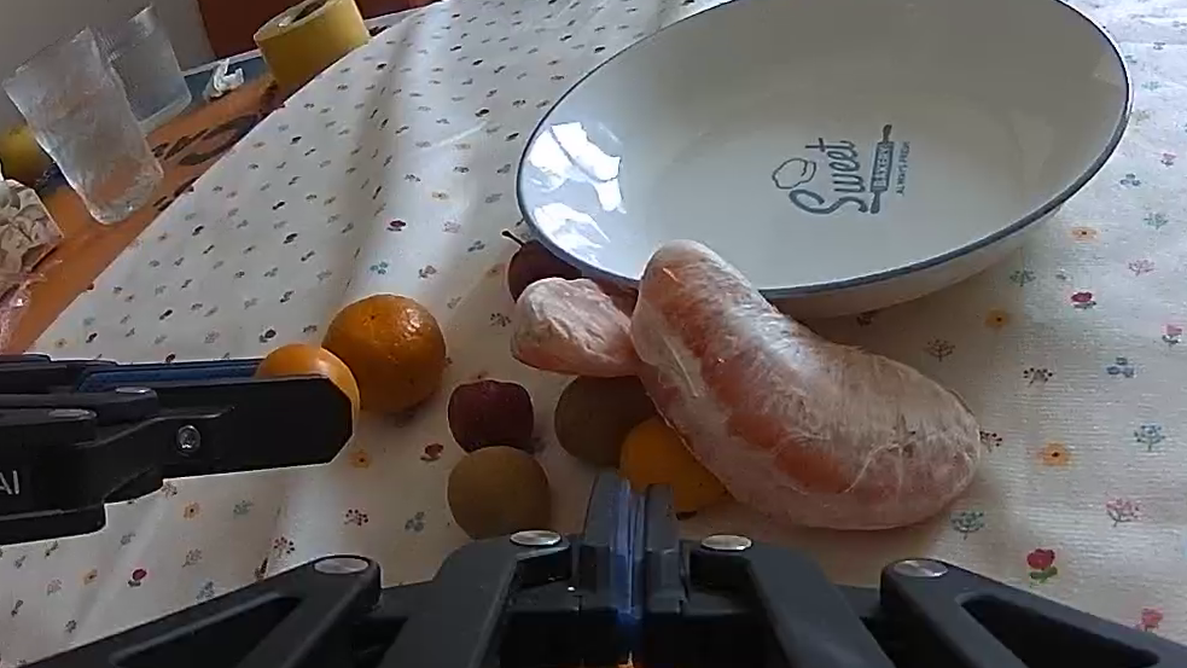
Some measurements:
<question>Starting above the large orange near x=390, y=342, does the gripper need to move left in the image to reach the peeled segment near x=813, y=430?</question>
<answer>no</answer>
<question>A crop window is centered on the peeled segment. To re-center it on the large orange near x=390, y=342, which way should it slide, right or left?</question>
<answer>left</answer>
